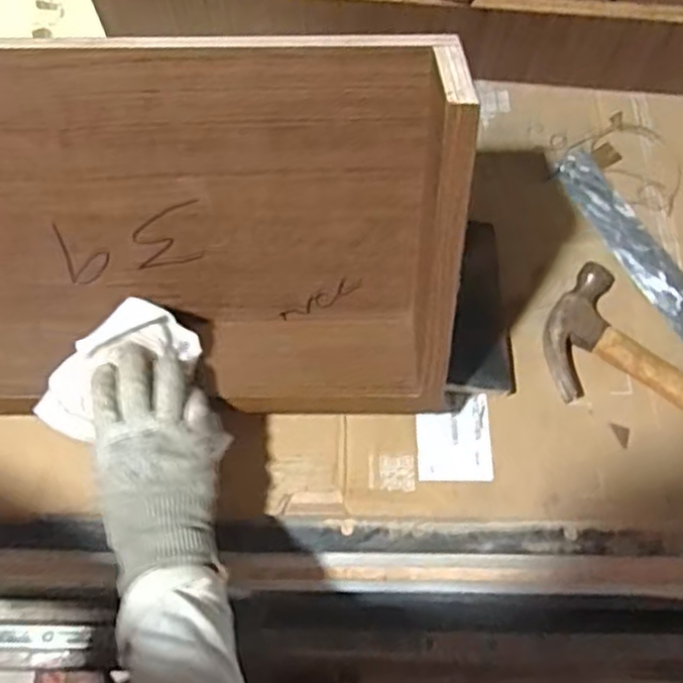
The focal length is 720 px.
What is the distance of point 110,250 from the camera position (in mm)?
618

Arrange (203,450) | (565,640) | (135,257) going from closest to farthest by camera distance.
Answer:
(203,450), (135,257), (565,640)

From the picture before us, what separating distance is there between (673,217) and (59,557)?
0.681 m

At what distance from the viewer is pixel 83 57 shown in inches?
19.37

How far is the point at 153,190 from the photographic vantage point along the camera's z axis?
57.1cm

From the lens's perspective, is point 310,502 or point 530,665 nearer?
point 310,502

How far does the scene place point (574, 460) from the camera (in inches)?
25.91

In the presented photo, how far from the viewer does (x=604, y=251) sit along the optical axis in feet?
2.374

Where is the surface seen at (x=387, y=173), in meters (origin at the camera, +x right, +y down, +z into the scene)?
(0.037, -0.135, 0.559)

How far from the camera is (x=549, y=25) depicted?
0.710 m

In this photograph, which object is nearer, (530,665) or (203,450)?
(203,450)

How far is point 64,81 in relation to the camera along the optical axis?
0.502 m

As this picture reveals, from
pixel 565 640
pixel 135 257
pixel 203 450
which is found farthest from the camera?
pixel 565 640

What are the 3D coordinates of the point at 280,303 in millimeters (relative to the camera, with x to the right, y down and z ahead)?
(-56, -37, 663)

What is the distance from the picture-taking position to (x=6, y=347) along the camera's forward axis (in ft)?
2.218

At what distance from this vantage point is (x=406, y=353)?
63.4cm

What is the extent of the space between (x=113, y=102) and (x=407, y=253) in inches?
10.62

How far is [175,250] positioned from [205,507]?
21.7 cm

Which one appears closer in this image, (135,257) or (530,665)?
(135,257)

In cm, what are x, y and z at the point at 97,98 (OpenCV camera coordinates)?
(-18.1, -18.1, 51.2)

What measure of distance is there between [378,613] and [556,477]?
21.4 centimetres

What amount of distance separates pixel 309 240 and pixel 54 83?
235 millimetres

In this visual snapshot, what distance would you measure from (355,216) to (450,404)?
0.664ft
